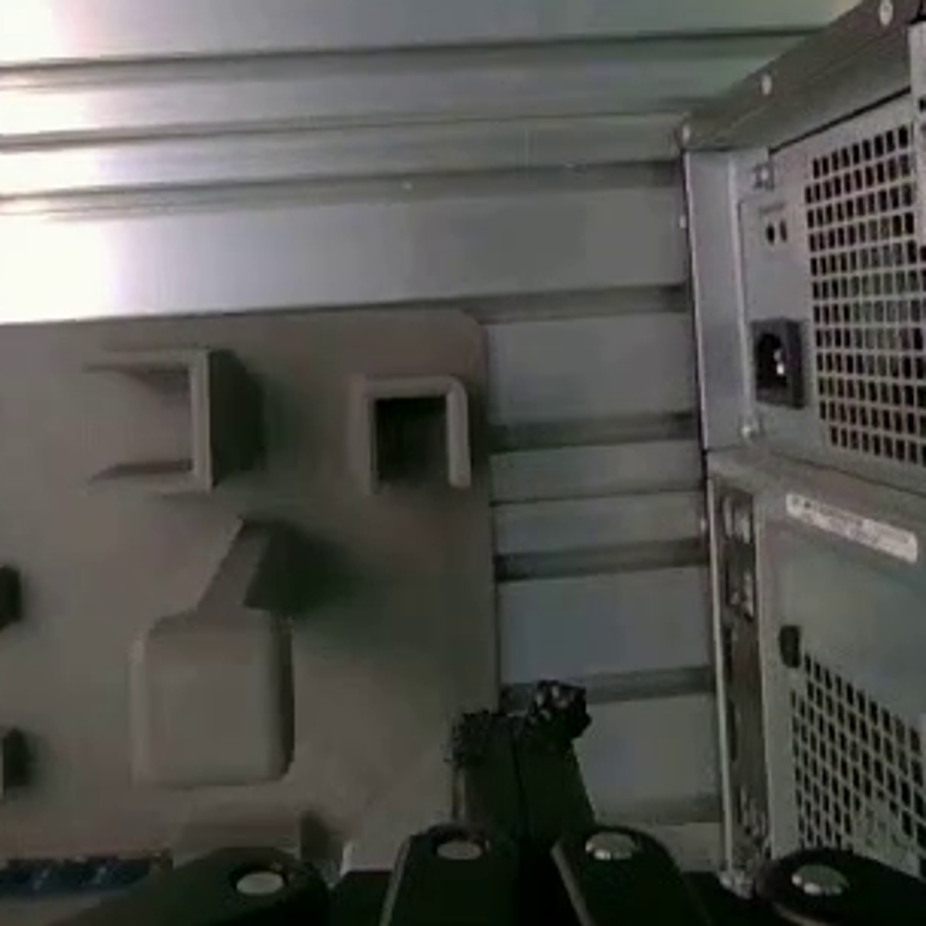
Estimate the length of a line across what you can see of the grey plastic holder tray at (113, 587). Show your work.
Real span: about 15.8 cm
Edge pixels: (103, 321), (127, 858)
Apparent span = sqrt((127 - 103)^2 + (858 - 321)^2) = 538 px
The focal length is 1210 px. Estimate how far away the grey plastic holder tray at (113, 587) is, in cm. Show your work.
Depth = focal length * real span / apparent span = 1210 * 15.8 / 538 = 35.5 cm
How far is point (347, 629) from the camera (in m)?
0.359
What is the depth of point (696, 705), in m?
0.372
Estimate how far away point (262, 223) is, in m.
0.367
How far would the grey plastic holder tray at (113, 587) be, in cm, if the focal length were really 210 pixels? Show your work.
Depth = focal length * real span / apparent span = 210 * 15.8 / 538 = 6.2 cm
